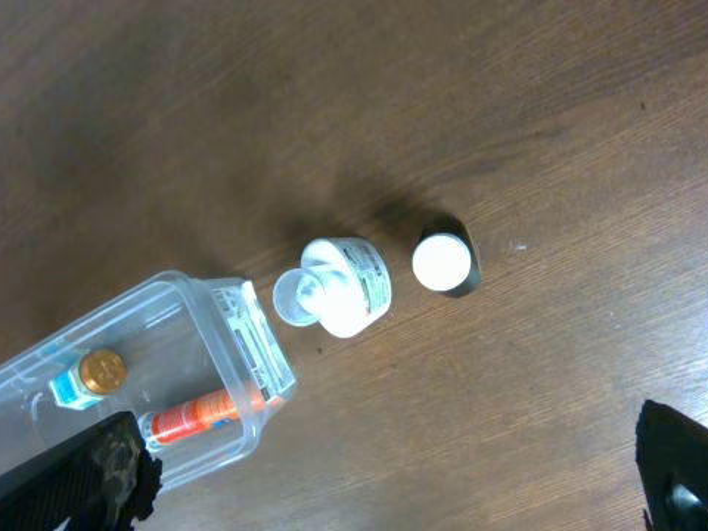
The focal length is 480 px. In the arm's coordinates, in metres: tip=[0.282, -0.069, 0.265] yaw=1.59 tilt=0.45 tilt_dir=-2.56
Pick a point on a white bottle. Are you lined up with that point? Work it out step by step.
White bottle: at (334, 292)
Where the gripper would land: (458, 299)
Offset right in the image ≈ -0.064 m
Offset up in the image ≈ 0.009 m
Image right, in the arm's axes = (cos(yaw), sin(yaw)) = (cos(1.59), sin(1.59)) = (-0.019, 1.000)
Image up, in the arm's axes = (-sin(yaw), cos(yaw)) = (-1.000, -0.019)
Move = offset right × image right + offset up × image up = -0.064 × (-0.019, 1.000) + 0.009 × (-1.000, -0.019) = (-0.008, -0.064) m
Goal = tip + move = (0.282, -0.069) + (-0.008, -0.064) = (0.274, -0.133) m
Length of the move = √((-0.008)² + (-0.064)²) = 0.064 m
Lined up (within 0.02 m)? 0.064 ≥ 0.02, so no
